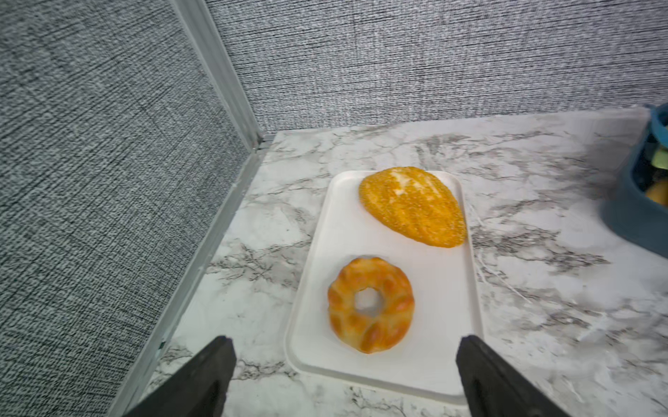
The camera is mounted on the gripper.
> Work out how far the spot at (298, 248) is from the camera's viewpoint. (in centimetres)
Depth: 36.5 centimetres.
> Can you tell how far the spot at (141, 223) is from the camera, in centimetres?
37.1 centimetres or so.
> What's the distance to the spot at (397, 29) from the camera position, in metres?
Roughly 0.442 metres.
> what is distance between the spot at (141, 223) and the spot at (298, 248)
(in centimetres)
The distance is about 24.4 centimetres.
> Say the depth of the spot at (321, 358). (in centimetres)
About 26.4 centimetres from the camera.
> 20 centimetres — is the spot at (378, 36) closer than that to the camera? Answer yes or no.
no
